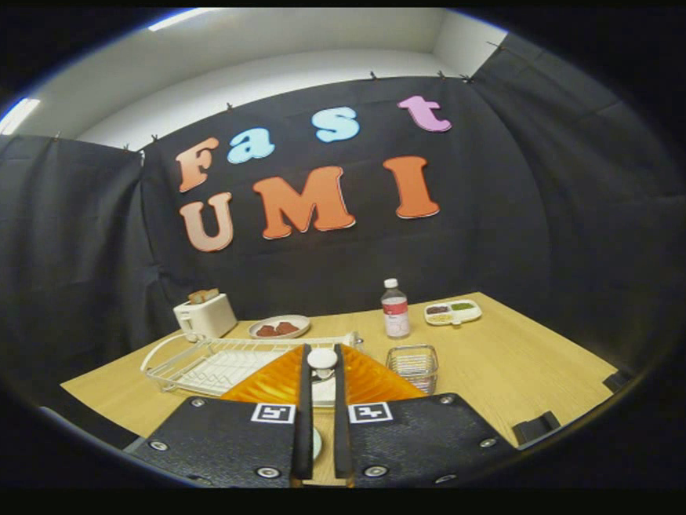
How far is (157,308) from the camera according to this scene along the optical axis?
94.0cm

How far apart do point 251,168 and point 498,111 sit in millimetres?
1032

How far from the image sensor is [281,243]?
923 mm

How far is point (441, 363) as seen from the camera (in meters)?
0.460

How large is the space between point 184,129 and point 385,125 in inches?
36.11

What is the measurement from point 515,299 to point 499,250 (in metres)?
0.241

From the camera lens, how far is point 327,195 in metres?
0.876

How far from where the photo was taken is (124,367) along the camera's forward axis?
500 millimetres

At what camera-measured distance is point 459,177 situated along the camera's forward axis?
2.689 feet

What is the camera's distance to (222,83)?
1.001 metres

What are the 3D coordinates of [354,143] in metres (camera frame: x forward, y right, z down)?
(0.837, 0.051, -0.466)

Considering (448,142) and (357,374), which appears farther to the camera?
(448,142)

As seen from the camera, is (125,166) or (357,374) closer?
(357,374)

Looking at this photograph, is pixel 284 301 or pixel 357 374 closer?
pixel 357 374

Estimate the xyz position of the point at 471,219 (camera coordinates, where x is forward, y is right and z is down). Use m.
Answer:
(0.837, 0.466, -0.155)

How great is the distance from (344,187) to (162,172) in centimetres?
89.0

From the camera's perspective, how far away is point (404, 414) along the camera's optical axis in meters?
0.067

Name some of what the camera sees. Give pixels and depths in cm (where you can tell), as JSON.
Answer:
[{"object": "white spoon", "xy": [321, 358]}, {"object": "table", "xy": [512, 358], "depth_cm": 38.8}]
